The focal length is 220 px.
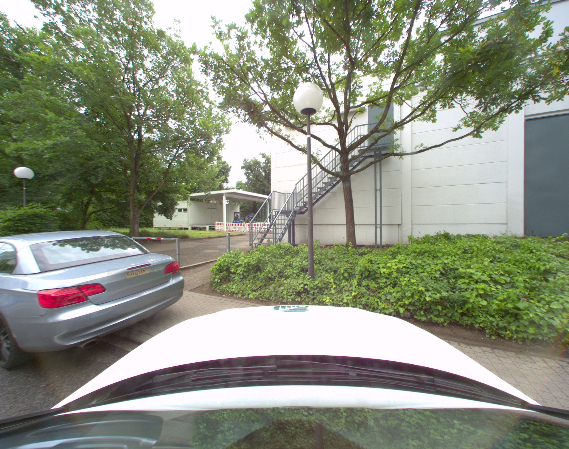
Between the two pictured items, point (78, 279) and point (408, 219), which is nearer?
point (78, 279)

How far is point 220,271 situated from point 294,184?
721 centimetres

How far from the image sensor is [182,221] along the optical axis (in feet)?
90.5

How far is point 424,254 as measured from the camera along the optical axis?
4.03 metres

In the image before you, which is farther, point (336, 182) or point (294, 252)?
point (336, 182)

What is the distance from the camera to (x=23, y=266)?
2.57 metres

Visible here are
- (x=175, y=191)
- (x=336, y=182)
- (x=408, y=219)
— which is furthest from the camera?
(x=175, y=191)

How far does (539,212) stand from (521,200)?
0.68m

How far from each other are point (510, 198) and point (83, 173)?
1913 cm

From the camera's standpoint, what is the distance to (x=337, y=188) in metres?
10.3

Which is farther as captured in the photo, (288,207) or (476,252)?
(288,207)

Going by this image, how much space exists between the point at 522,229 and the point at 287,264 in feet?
28.7

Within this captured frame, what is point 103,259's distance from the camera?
3063 millimetres

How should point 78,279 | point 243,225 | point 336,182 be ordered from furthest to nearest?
1. point 243,225
2. point 336,182
3. point 78,279

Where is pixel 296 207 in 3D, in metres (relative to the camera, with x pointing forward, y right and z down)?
(11.21, 0.65, -0.87)

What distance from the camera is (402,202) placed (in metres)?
9.20

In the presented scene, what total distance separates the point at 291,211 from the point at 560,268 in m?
7.61

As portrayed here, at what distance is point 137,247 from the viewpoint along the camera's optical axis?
3557 millimetres

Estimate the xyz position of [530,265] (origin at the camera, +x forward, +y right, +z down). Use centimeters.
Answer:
(305, 354, 58)

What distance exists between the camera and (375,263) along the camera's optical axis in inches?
153

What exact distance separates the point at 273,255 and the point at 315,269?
164 centimetres

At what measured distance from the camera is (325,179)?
10506 millimetres

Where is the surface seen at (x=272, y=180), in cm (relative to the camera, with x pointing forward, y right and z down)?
(1181, -65, -238)
